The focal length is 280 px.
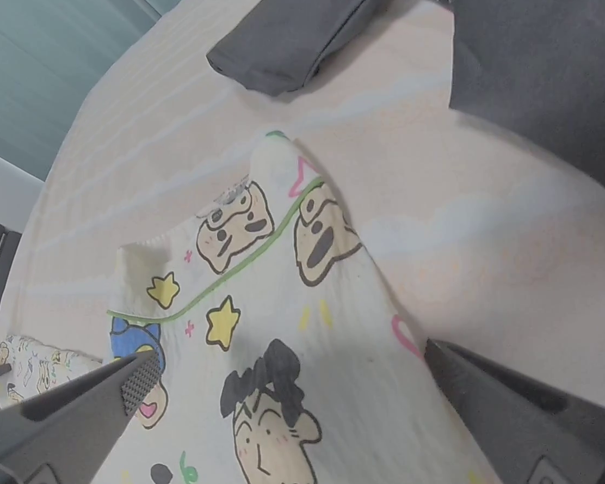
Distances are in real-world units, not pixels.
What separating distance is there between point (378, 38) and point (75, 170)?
1.789 feet

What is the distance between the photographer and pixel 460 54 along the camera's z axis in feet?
0.265

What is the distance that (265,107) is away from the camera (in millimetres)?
174

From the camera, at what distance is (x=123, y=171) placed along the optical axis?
27.0 centimetres

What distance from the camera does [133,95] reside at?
15.62 inches

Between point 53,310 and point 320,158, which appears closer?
point 320,158

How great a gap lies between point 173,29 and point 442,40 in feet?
2.133

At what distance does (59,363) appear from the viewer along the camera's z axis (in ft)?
0.613

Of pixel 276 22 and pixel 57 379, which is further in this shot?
pixel 57 379

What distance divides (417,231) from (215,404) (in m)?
0.106

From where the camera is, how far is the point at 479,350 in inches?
3.01

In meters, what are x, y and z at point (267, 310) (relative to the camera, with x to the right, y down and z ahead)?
(-0.014, 0.027, 0.111)

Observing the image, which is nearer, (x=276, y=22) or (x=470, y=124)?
(x=470, y=124)

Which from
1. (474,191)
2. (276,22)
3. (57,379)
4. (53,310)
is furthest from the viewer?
(53,310)

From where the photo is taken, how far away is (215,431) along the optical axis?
101 mm

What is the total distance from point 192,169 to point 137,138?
0.535ft

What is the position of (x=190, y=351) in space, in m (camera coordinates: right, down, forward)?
(-0.053, 0.054, 0.125)

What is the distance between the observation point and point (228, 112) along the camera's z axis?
0.647ft

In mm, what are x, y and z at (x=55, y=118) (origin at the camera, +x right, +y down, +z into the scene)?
(-1484, -705, 1216)

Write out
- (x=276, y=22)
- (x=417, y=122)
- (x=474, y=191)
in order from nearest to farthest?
(x=474, y=191) < (x=417, y=122) < (x=276, y=22)

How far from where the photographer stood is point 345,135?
0.430 ft

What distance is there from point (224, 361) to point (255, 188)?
8.3 centimetres

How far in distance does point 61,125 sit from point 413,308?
6.715 feet
